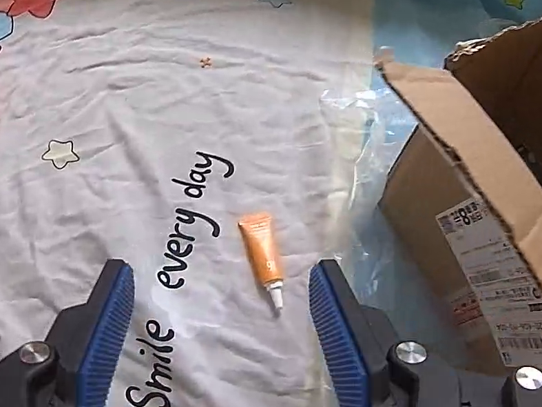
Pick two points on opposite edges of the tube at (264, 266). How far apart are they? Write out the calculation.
Actual size ≈ 7.5 cm
Opposite edges: (252, 214), (275, 310)
Size in pixels = √((275 − 252)² + (310 − 214)²) = 99 px
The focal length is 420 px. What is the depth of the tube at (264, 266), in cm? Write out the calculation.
Depth = focal length × actual size / size in pixels = 420 × 7.5 / 99 = 31.8 cm
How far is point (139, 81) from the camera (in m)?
0.389
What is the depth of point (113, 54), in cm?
40.6
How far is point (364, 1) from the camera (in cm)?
44.8
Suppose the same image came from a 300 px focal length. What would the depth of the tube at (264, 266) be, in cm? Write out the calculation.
Depth = focal length × actual size / size in pixels = 300 × 7.5 / 99 = 22.7 cm
